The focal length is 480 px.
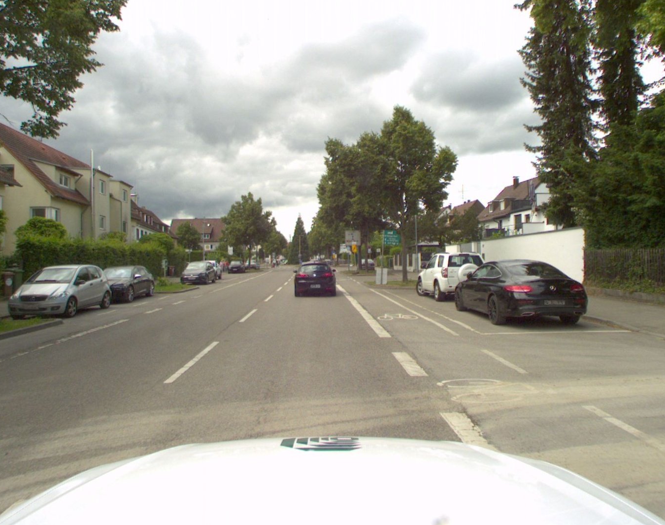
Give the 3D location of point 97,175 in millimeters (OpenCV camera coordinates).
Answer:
(-18114, -6586, 35861)

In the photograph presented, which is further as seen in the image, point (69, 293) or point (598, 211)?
point (598, 211)

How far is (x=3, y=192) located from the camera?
2551 cm

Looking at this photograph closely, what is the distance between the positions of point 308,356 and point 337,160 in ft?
60.6

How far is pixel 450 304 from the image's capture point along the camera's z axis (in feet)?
50.7

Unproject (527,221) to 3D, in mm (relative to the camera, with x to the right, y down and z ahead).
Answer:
(18574, -3850, 46716)

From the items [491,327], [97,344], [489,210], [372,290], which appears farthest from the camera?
[489,210]

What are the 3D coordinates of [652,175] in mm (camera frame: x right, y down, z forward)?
(7571, -2060, 11675)

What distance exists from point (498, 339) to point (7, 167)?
33400mm

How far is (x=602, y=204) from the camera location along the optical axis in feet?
50.7

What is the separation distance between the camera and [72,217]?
33.6 m

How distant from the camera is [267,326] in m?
10.9

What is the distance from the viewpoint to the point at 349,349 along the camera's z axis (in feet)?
26.2

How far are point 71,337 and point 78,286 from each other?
17.6ft

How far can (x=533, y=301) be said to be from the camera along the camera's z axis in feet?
31.9

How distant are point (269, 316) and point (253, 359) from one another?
5.73 meters

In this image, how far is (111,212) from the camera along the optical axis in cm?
4009

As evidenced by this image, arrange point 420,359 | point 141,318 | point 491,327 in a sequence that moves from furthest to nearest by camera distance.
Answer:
1. point 141,318
2. point 491,327
3. point 420,359

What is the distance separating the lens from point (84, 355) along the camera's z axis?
26.2ft

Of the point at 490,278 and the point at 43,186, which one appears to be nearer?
the point at 490,278

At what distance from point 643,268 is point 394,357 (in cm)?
984

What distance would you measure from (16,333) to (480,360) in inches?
387
